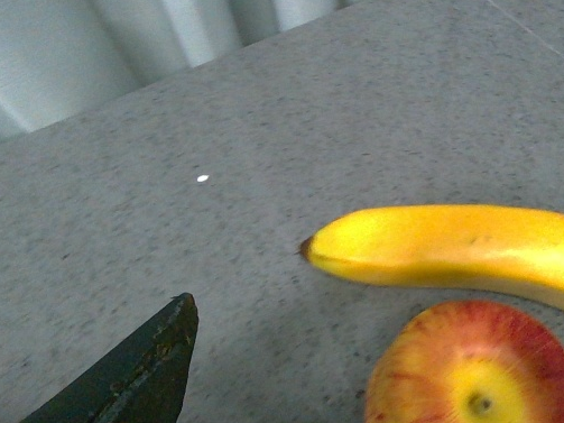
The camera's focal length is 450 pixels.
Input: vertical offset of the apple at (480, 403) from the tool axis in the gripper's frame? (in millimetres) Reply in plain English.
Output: It's 43 mm down in the gripper's frame.
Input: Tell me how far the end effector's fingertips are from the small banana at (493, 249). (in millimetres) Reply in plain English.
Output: About 104 mm.
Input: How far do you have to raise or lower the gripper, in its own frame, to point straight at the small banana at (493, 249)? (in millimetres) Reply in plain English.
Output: It's 40 mm down in the gripper's frame.
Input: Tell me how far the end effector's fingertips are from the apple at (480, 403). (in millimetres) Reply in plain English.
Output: About 55 mm.
